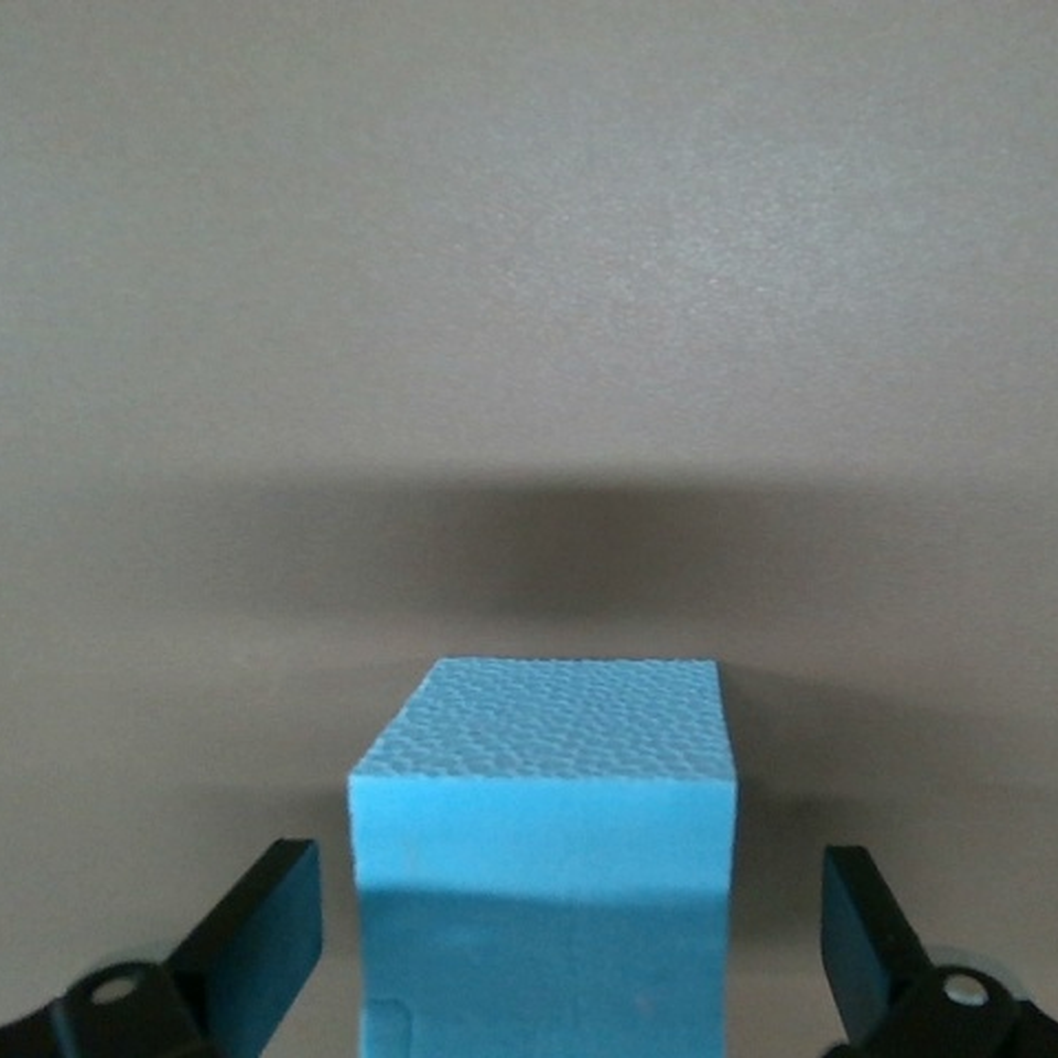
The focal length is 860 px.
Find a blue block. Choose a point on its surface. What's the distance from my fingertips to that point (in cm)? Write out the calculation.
Where the fingertips would meet: at (574, 861), depth ≈ 16.4 cm
Blue block: at (541, 805), depth ≈ 12.1 cm
Forward = object depth - fingertip depth = 12.1 - 16.4 = -4.3 cm
Right of the fingertips ≈ -0.2 cm
Down from the fingertips ≈ -2.4 cm
Straight-line distance = √(forward² + right² + down²) = √((-4.3)² + (-0.2)² + (-2.4)²) = 4.9 cm
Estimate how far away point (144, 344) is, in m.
0.164
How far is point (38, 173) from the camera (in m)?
0.159
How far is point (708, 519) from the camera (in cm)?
16.7
